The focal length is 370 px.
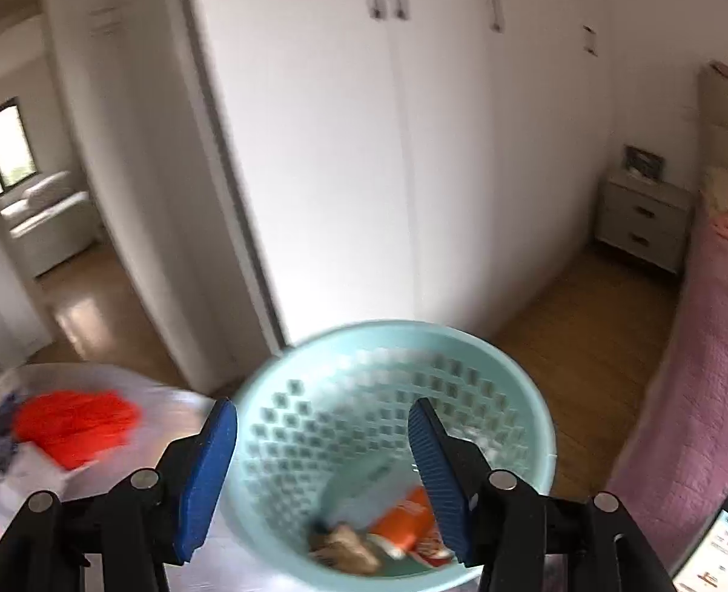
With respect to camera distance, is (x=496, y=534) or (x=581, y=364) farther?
(x=581, y=364)

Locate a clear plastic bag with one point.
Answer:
[42,469]

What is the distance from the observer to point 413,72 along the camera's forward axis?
0.630 meters

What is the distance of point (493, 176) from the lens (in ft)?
3.071

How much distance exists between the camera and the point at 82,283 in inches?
92.44

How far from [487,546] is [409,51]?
750mm

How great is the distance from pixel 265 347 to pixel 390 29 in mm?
675

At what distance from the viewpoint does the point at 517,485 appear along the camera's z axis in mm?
71

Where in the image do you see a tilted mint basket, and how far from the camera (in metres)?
(521, 385), 0.297 metres

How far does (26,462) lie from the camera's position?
17.4cm

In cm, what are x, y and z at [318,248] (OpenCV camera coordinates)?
(-7.7, -8.1, 62.9)

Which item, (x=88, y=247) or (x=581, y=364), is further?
(x=88, y=247)

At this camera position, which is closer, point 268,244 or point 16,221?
point 268,244

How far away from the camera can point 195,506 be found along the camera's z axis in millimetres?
71

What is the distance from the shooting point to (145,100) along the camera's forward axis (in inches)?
28.13

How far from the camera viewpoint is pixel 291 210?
56.1 cm

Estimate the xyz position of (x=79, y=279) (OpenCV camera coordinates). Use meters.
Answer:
(-2.317, -0.172, 2.415)

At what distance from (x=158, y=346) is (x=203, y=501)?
1.794 metres

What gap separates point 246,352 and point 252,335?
0.237 m
